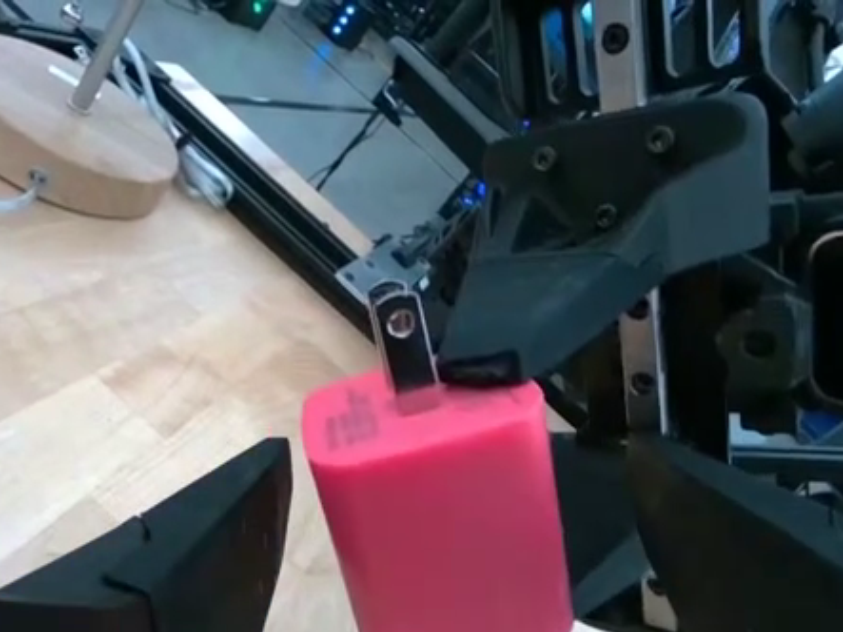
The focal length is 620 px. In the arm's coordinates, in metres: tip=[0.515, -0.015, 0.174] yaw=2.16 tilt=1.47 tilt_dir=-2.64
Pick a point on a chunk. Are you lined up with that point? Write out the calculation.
Chunk: at (442, 524)
Where the gripper would land, going straight down: (456, 456)
Offset right in the picture ≈ -0.009 m
Offset up in the picture ≈ -0.026 m
Picture right, in the arm's axes = (cos(yaw), sin(yaw)) = (cos(2.16), sin(2.16)) = (-0.556, 0.831)
Picture up, in the arm's axes = (-sin(yaw), cos(yaw)) = (-0.831, -0.556)
Move = offset right × picture right + offset up × picture up = -0.009 × (-0.556, 0.831) + (-0.026) × (-0.831, -0.556) = (0.027, 0.007) m
New position = tip + move = (0.515, -0.015) + (0.027, 0.007) = (0.542, -0.008) m
Length of the move = √(0.027² + 0.007²) = 0.028 m
Lined up (within 0.02 m)? 0.028 ≥ 0.02, so no
